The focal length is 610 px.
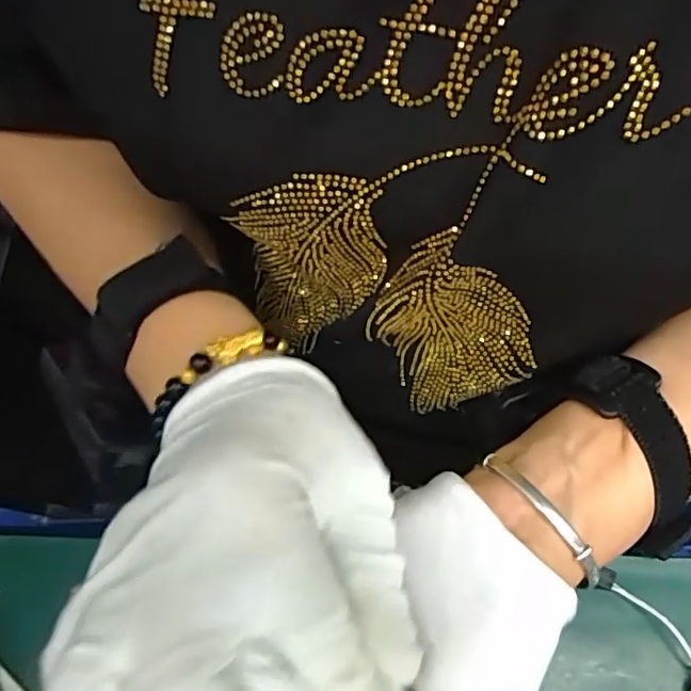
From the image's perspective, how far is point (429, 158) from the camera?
6.91 inches

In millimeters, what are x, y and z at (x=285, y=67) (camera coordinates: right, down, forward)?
(-14, -72, 171)

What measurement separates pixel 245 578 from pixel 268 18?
0.477 feet

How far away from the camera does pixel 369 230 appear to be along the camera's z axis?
0.672ft

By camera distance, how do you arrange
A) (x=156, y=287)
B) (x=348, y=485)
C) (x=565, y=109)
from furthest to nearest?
(x=156, y=287) > (x=348, y=485) > (x=565, y=109)

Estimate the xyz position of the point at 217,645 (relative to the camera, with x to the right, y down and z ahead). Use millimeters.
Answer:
(-32, 77, 155)

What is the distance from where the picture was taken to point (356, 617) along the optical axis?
0.169 meters

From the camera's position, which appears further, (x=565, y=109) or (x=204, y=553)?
(x=204, y=553)

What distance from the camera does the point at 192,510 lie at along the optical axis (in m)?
0.171

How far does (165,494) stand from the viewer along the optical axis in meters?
0.178

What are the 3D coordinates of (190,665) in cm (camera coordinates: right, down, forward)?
(-3.8, 8.0, 15.2)

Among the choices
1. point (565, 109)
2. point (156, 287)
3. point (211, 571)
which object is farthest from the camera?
point (156, 287)

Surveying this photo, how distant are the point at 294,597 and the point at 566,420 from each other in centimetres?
12.2

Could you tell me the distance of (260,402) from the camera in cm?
20.1

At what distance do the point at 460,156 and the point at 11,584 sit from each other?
51.6 cm

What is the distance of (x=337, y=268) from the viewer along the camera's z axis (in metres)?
0.234

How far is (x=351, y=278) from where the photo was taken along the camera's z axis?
23.9cm

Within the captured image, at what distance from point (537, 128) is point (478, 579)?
0.438ft

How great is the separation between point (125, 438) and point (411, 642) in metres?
0.153

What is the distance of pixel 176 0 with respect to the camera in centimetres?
17.4

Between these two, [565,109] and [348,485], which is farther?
[348,485]

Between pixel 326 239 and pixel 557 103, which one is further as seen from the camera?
pixel 326 239
